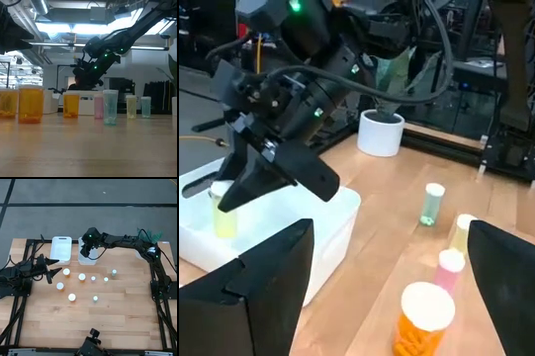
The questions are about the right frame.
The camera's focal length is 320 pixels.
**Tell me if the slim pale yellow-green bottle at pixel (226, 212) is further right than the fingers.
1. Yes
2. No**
2

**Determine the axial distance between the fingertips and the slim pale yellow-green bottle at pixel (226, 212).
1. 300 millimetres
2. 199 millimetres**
2

